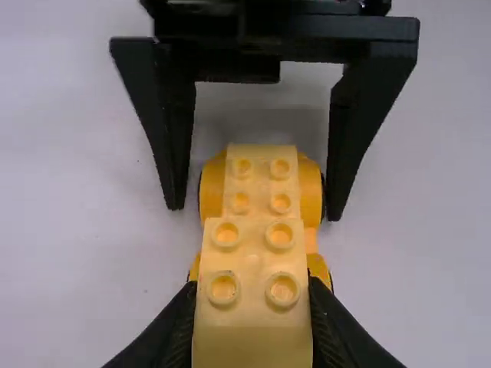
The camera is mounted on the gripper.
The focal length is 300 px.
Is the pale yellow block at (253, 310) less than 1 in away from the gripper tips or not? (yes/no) yes
